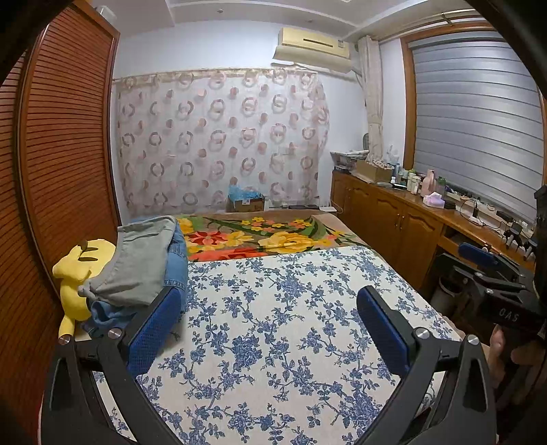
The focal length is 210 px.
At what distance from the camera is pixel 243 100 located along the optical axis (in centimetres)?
171.9

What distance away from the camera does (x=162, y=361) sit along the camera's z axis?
9.37 inches

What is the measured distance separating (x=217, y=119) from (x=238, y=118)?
7.78 inches

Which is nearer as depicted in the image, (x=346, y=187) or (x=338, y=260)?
(x=338, y=260)

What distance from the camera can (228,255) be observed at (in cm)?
102.3

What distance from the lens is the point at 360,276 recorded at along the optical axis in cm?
44.6

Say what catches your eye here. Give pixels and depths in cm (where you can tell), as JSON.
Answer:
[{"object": "cardboard box", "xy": [247, 204], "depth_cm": 187.0}, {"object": "yellow plush toy", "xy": [77, 270]}, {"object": "wooden cabinet counter", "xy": [410, 212], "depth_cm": 123.6}, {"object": "bright floral blanket", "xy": [260, 236], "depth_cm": 123.1}, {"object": "wooden wardrobe", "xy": [62, 154]}, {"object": "blue-flowered white cloth", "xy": [274, 325], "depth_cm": 32.3}]

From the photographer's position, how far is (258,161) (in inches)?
78.61

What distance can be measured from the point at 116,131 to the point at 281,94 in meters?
1.684

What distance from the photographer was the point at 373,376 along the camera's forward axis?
22.2 cm

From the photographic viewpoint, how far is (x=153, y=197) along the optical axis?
6.186 ft

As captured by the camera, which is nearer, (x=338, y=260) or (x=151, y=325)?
(x=151, y=325)

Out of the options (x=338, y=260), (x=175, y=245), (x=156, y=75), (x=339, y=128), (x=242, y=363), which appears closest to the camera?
(x=242, y=363)

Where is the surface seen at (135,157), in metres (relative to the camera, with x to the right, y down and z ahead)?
(-1.295, -0.716, 1.685)

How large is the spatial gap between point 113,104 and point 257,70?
1.478 meters

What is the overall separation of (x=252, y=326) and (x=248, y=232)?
0.966m

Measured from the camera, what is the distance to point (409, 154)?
1.562m

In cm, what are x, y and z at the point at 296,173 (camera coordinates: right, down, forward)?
(28.6, -60.1, 211.7)
